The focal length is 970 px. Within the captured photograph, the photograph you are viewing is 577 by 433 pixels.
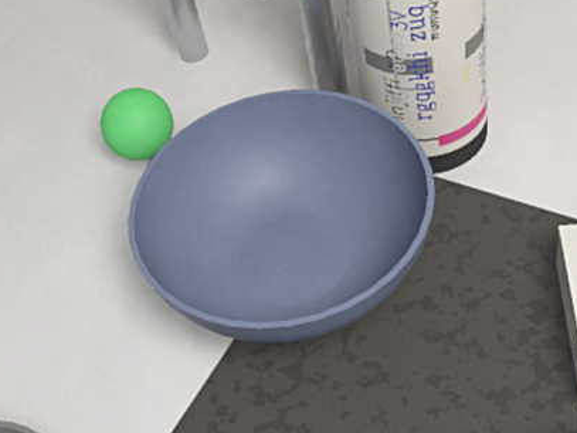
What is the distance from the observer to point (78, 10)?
0.685 metres

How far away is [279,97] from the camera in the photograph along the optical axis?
51.7 centimetres

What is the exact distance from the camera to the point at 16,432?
0.439m

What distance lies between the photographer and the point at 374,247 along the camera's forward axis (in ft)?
1.638

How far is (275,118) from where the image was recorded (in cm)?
52.5

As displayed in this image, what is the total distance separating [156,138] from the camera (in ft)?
1.815

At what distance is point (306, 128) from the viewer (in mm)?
526

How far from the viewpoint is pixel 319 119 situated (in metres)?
0.521

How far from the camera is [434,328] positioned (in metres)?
0.472

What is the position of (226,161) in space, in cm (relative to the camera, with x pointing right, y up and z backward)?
(-3.4, 3.0, -52.8)
